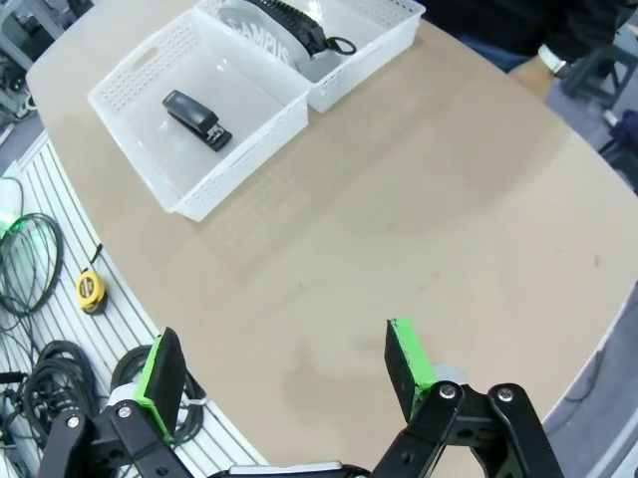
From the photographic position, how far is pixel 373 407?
14.34 inches

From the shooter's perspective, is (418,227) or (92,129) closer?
(418,227)

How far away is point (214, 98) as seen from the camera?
481 millimetres

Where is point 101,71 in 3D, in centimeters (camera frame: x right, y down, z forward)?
(-41.8, -33.7, 54.7)

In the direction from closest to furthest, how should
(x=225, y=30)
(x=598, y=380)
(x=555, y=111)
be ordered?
(x=225, y=30) < (x=598, y=380) < (x=555, y=111)

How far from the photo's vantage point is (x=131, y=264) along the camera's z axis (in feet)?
1.434

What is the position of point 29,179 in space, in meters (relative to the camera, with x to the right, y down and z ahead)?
(-0.726, -0.169, 0.688)

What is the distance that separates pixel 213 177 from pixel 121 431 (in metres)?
0.325

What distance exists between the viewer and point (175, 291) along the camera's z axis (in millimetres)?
421

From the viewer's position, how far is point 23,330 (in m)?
0.585

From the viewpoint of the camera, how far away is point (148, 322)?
22.23 inches

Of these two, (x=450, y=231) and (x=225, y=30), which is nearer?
(x=450, y=231)

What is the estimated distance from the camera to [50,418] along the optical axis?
513mm

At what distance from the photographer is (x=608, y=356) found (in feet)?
3.624

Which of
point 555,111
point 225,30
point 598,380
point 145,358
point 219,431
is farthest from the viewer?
point 555,111

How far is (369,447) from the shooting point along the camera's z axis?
1.160ft

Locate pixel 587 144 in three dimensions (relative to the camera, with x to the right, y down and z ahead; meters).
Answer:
(0.385, -0.147, 0.405)

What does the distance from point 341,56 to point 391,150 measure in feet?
0.469

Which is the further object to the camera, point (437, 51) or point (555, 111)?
point (555, 111)

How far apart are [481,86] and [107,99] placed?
0.558 metres

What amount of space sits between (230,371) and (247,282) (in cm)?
10.6

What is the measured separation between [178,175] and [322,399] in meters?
0.336

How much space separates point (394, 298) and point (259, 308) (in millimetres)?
151
